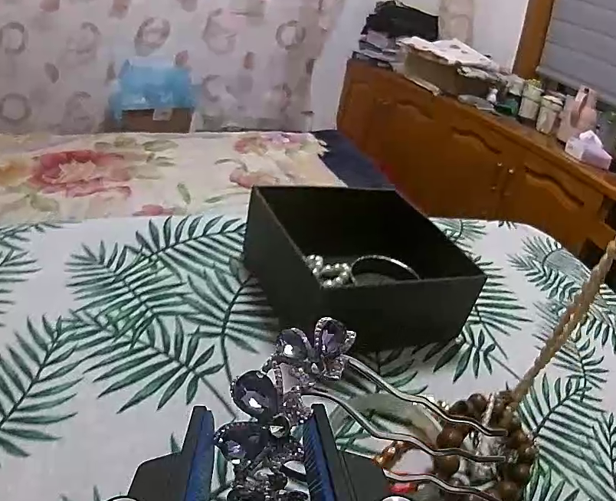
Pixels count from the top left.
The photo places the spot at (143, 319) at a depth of 0.28 m.
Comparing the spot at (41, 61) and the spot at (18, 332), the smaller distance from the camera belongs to the spot at (18, 332).
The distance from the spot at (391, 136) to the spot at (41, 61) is 1.58 m.
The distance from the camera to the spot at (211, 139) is 1.41 m.
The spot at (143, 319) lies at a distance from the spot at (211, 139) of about 1.22 m.
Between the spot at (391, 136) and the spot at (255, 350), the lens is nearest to the spot at (255, 350).
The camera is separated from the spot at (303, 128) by 2.33 m.
